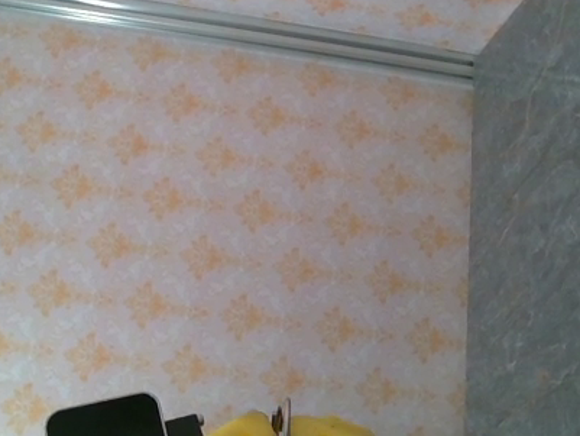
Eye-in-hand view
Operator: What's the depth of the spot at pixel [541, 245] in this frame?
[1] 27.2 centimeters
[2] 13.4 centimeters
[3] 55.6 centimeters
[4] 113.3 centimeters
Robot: [3] 55.6 centimeters
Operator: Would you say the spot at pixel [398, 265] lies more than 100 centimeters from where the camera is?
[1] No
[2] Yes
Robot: [1] No
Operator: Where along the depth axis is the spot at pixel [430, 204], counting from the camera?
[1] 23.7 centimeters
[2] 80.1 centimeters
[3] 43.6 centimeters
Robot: [2] 80.1 centimeters
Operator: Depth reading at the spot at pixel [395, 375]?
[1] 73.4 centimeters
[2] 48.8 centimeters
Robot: [1] 73.4 centimeters
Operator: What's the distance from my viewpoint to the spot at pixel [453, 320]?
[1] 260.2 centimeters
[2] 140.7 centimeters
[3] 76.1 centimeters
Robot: [3] 76.1 centimeters
